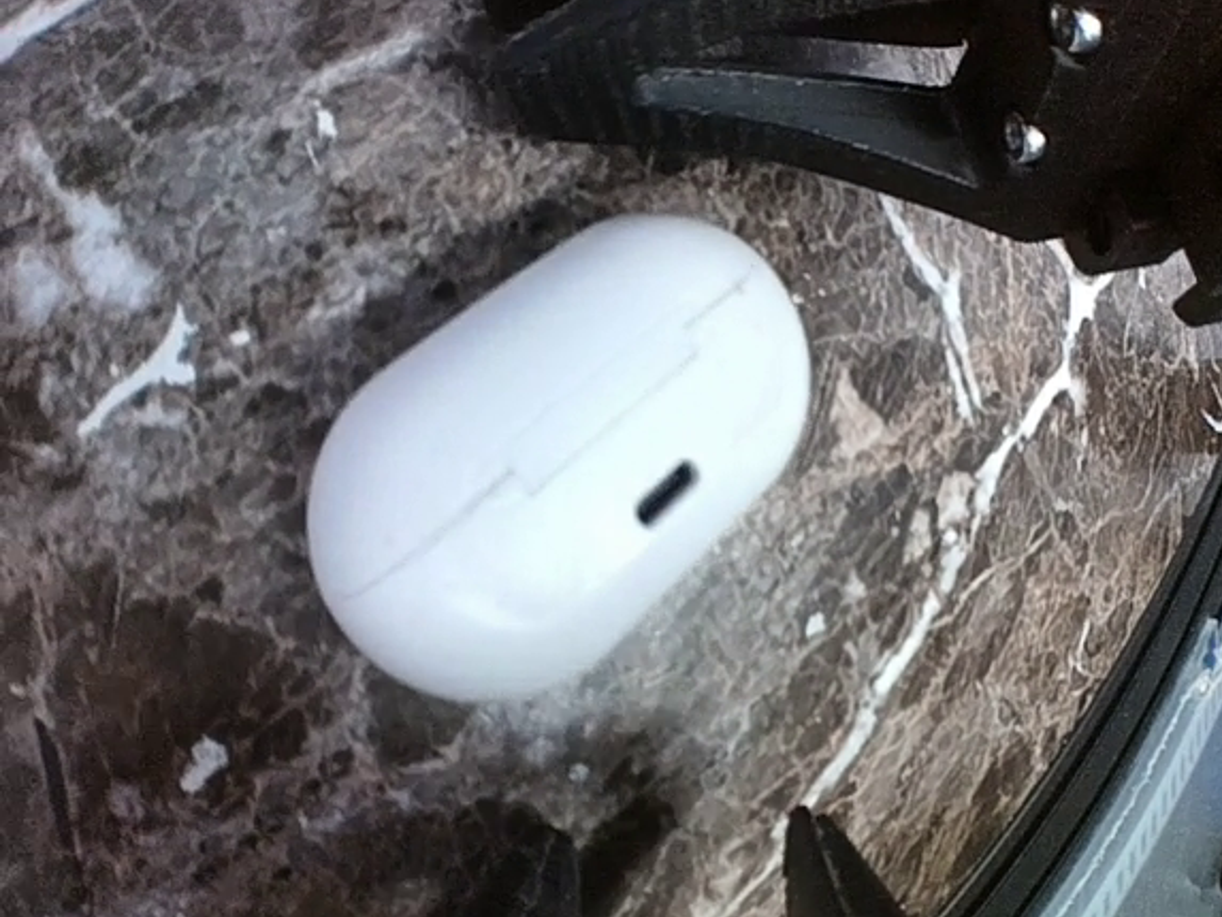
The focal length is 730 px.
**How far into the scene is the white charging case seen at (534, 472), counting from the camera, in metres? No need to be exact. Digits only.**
0.07

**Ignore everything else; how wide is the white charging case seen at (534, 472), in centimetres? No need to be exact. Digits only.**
4

